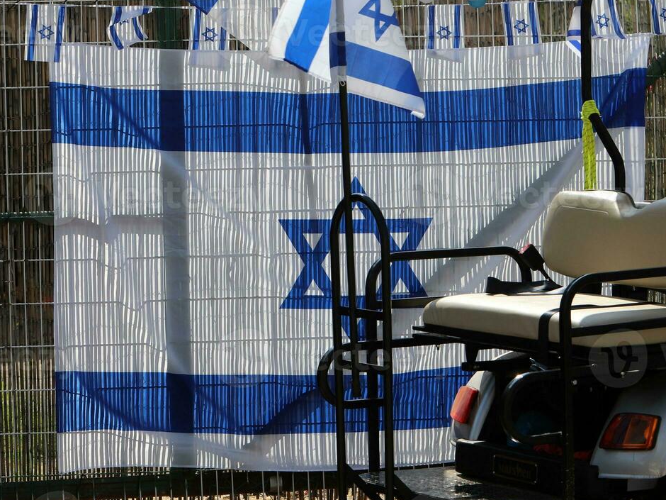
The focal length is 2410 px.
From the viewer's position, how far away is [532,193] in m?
12.2

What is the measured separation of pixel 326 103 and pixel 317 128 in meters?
0.13

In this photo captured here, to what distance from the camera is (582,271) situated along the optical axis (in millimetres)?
9435

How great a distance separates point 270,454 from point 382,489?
3.32 m

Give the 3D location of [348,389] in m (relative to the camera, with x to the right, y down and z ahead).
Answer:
(0.08, 0.70, 12.14)

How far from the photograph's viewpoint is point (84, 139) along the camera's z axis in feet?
38.5

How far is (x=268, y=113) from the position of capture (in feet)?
39.1

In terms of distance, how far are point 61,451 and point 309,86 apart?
217 cm

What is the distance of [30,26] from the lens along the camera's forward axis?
11681 millimetres

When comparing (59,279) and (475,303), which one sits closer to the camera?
(475,303)

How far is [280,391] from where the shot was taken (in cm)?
1198

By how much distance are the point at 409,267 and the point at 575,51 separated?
1.38 m

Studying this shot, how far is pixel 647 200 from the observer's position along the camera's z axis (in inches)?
491

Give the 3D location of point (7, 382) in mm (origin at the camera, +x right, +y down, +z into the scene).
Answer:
(-1600, 651, 11827)

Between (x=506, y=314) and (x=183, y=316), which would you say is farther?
(x=183, y=316)

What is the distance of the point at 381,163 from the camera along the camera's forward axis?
12080 mm

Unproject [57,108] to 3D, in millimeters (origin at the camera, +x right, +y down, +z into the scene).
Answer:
(-1344, -690, 11712)

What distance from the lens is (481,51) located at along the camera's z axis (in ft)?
39.7

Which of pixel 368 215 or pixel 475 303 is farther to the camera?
pixel 368 215

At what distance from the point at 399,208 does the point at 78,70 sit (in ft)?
5.73

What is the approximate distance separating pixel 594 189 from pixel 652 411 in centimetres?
144
